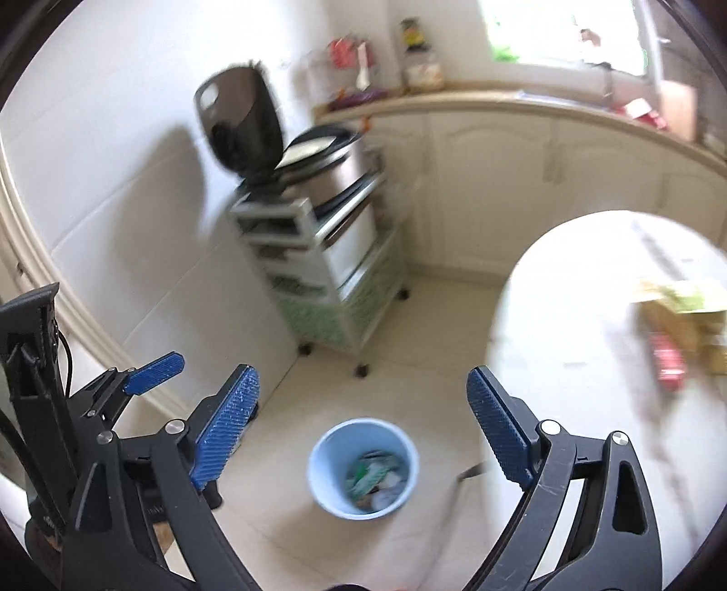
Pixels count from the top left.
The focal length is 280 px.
### What's the camera's distance to the white table seen at <568, 318>? Answer in a sentence.
That's 0.185 m.

### What's the camera's distance to the surface at <295, 243>? Answer in a sentence.
That's 0.674 m.

### What's the camera's distance to the surface at <477, 174>? Answer in a sentence.
That's 0.808 m.

### What's the camera's distance to the surface at <275, 230>? Answer in a sentence.
That's 0.706 m.

### What's the camera's distance to the surface at <138, 423>? Answer in a sentence.
That's 0.585 m.

### What's the camera's distance to the surface at <350, 167>? Answer in a sentence.
That's 0.681 m.

### whats closer to the camera the surface at <270, 100> or the surface at <564, 411>
Tell me briefly.
Should be the surface at <564, 411>.

### Distance, the surface at <275, 230> to the white table seen at <568, 318>? Tell me briefly.
Looks like 0.681 m.

